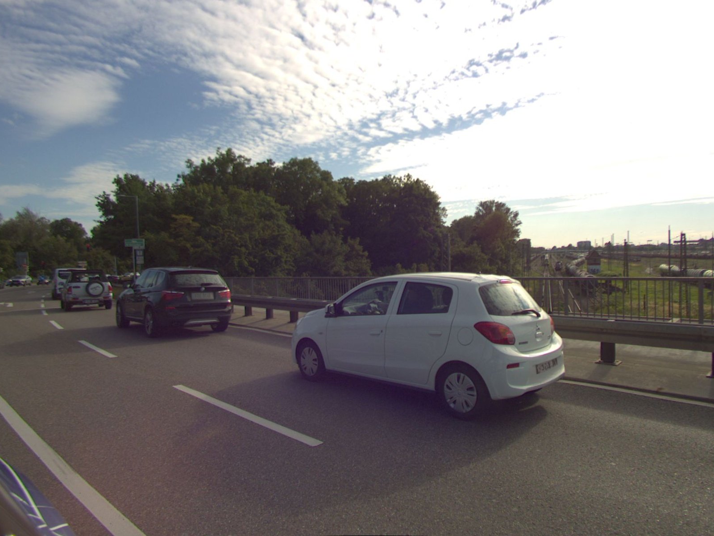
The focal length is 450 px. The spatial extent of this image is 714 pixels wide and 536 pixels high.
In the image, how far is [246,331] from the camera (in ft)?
37.6

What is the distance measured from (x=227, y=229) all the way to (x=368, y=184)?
33.6 metres

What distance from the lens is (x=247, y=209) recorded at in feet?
165

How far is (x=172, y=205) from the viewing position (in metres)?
47.3

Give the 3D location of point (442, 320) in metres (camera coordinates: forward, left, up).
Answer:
(4.59, -0.89, -0.53)

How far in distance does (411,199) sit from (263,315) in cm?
5197

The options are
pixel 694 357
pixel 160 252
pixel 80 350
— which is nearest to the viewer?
pixel 694 357

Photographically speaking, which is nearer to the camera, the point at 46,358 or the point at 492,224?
the point at 46,358

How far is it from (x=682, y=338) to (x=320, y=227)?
62228 mm

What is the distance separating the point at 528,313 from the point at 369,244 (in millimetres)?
61332

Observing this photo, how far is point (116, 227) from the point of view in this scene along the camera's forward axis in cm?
5130

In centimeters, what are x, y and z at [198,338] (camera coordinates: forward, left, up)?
(1064, 372, -161)

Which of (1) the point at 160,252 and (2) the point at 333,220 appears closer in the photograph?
(1) the point at 160,252

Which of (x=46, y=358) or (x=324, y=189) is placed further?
(x=324, y=189)

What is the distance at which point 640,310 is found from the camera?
8250 mm

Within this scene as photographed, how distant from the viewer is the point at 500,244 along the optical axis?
74871mm

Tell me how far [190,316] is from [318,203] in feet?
163

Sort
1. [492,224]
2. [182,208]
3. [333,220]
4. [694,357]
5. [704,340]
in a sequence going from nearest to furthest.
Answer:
[704,340] → [694,357] → [182,208] → [333,220] → [492,224]

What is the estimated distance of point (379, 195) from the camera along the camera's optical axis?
70.1 metres

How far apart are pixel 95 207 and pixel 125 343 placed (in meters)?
53.7

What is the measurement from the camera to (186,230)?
41.6 m

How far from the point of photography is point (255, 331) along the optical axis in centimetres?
1163

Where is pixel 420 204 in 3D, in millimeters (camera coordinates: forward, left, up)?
(67569, -9752, 9383)
